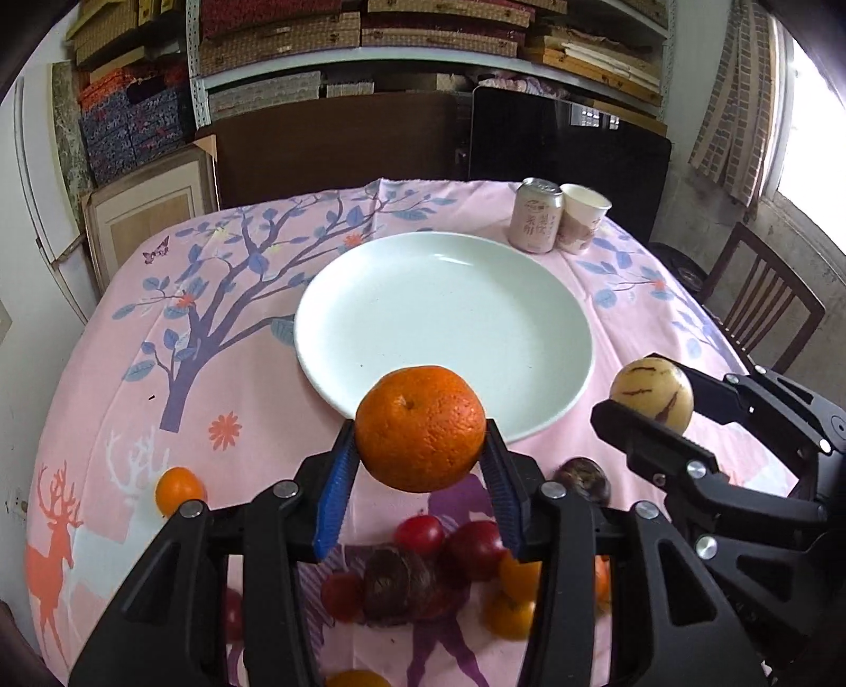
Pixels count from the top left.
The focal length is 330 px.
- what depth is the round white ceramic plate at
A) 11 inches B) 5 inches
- A
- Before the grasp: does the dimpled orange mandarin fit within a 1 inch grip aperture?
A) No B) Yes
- A
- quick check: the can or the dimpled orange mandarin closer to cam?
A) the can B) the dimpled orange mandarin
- B
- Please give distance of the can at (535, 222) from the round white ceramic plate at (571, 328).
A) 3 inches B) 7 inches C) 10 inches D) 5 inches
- B
